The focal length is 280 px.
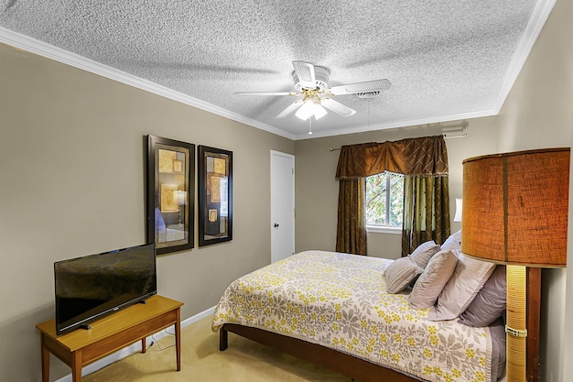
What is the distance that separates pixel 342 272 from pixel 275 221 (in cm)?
193

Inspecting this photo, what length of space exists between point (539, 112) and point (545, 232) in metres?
1.06

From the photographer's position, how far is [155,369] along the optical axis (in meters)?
2.33

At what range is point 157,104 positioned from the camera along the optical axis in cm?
279

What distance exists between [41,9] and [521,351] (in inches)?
122

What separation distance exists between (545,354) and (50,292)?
3.20 metres

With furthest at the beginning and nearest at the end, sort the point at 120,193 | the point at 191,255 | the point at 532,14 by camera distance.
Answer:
the point at 191,255
the point at 120,193
the point at 532,14

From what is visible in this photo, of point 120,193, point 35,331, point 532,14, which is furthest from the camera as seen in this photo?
point 120,193

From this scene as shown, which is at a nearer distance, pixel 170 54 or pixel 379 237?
pixel 170 54

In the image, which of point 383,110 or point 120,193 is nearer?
point 120,193

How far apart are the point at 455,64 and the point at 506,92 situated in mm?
860

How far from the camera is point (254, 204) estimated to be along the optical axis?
4067 mm

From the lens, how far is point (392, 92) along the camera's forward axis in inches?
114

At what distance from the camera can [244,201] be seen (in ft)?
12.8

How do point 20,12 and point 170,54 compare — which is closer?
point 20,12

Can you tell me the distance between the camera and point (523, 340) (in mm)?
1268

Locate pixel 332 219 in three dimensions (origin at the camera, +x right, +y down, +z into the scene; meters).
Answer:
(0.77, 0.47, 4.63)

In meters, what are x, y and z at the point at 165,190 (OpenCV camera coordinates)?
(-1.23, -0.01, 2.81)

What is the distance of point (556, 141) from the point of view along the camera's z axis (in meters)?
1.41

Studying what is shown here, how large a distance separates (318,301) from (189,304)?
1.70 m

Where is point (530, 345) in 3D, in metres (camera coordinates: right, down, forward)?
(1.15, 0.73, 1.31)

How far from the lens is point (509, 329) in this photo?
50.9 inches

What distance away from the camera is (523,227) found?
1057 mm
